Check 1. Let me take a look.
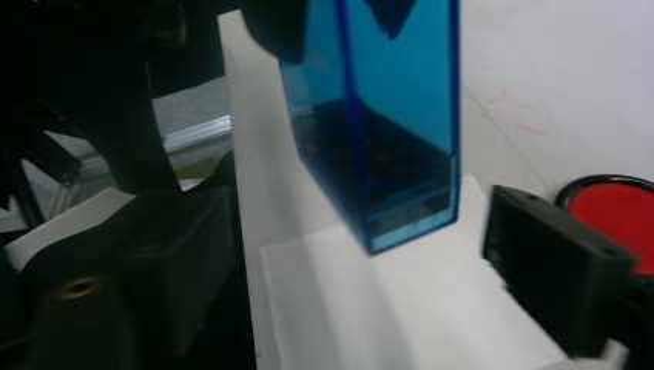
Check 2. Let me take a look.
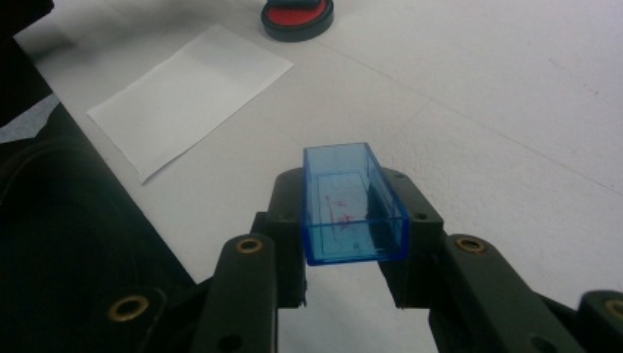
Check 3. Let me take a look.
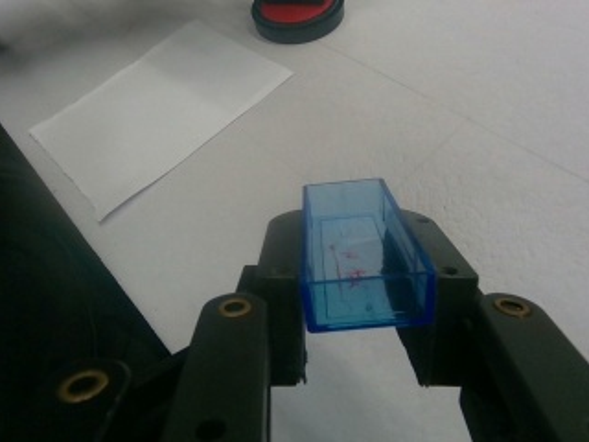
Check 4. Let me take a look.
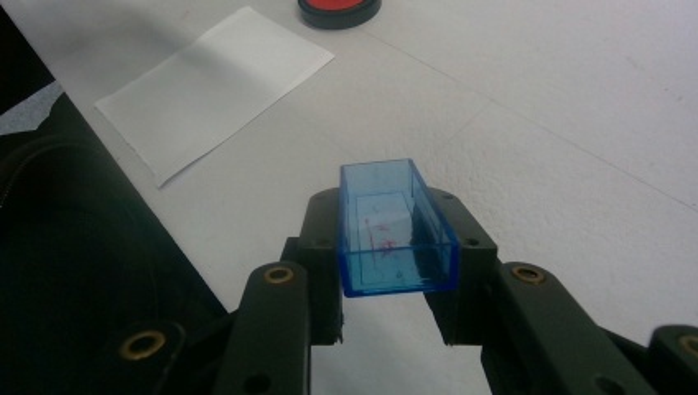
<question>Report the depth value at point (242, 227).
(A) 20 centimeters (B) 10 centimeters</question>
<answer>A</answer>
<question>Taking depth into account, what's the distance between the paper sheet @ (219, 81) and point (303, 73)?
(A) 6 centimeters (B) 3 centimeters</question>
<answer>A</answer>
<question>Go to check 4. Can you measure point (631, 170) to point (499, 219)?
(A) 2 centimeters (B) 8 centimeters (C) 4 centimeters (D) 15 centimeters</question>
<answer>B</answer>
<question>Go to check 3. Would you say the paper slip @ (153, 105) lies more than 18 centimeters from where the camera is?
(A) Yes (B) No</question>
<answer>A</answer>
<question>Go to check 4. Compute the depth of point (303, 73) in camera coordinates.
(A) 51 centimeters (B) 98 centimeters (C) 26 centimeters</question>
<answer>C</answer>
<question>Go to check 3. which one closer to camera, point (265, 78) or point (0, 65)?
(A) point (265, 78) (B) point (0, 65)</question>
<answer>A</answer>
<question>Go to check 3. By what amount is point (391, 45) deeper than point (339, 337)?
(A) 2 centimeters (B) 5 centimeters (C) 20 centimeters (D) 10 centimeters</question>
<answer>D</answer>
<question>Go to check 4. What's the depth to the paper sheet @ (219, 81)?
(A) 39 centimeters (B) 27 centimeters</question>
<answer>B</answer>
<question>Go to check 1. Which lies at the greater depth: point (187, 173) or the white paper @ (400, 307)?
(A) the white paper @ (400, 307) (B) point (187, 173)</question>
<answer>B</answer>
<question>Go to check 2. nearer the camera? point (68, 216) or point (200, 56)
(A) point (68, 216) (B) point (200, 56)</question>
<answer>A</answer>
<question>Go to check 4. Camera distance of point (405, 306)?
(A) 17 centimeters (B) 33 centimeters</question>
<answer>A</answer>
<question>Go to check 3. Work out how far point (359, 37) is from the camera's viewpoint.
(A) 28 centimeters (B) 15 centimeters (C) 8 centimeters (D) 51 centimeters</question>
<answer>A</answer>
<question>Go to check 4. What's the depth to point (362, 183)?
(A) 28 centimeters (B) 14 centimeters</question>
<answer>B</answer>
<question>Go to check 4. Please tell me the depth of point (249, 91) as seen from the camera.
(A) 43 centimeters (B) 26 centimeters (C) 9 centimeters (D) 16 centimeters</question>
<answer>B</answer>
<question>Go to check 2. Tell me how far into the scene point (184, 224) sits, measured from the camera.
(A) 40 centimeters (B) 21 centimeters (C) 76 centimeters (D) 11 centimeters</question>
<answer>B</answer>
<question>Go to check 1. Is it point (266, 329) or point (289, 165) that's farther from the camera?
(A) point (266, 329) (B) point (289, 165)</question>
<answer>B</answer>
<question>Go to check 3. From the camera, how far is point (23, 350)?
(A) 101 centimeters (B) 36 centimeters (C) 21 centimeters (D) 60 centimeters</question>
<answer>C</answer>
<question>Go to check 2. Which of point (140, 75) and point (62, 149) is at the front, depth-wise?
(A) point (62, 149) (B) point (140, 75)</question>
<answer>A</answer>
